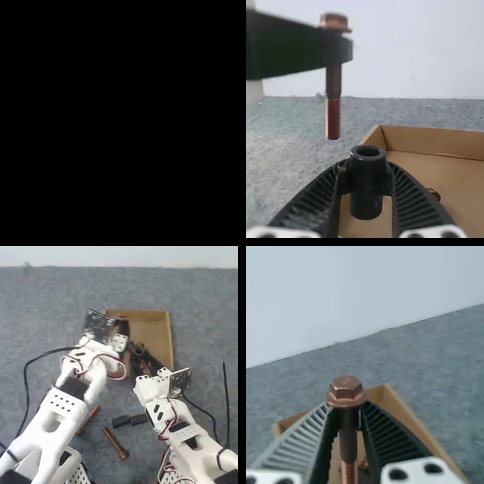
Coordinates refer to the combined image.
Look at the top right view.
depth of the surface at (311,84)
I need it in cm. A rough figure will do.
54 cm.
Has the cardboard box at (441,144) got more than 40 cm of space between it and the camera? (yes/no)
No.
How far is the cardboard box at (441,144) located from the surface at (316,35)? I need it in cm. A rough figure will do.
20 cm.
Checking: how far is the surface at (316,35) from my camera right now? I need it in cm. A rough figure will do.
10 cm.
